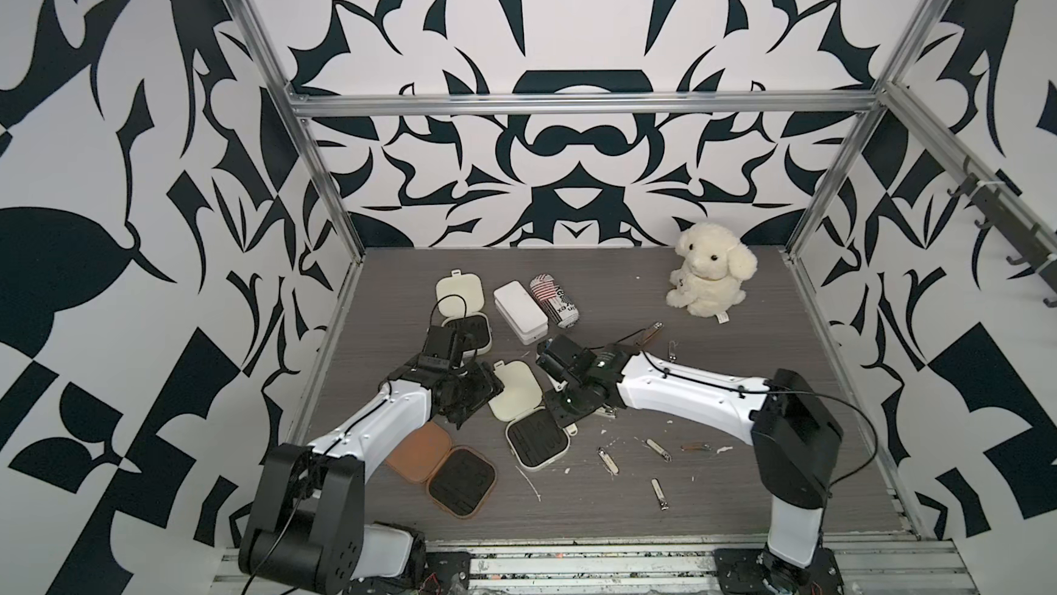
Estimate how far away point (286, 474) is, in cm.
43.9
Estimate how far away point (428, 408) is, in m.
0.630
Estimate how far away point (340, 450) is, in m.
0.475
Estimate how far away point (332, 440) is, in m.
0.480
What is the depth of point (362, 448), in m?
0.480
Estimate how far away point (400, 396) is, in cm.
59.3
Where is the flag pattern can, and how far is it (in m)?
(544, 288), 1.103 m
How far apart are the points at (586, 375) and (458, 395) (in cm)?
24.0
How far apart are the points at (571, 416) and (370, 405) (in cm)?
33.5
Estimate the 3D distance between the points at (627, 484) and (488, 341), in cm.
41.3
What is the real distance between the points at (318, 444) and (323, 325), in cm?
73.9
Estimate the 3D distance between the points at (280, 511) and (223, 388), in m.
0.471
